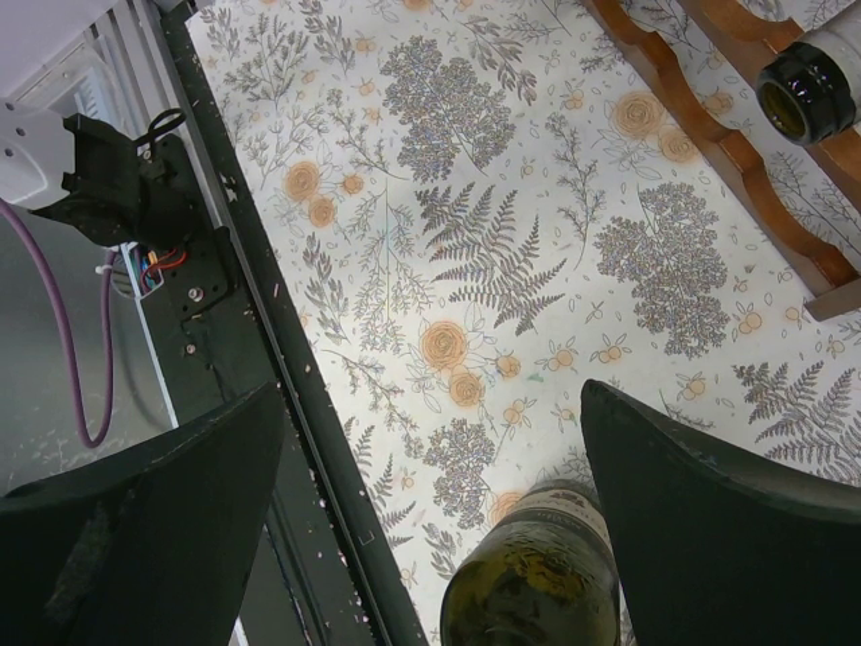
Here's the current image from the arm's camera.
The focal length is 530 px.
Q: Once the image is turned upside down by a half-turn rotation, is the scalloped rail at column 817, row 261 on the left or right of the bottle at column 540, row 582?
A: Left
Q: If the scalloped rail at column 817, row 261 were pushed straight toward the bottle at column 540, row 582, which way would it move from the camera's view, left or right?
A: Left
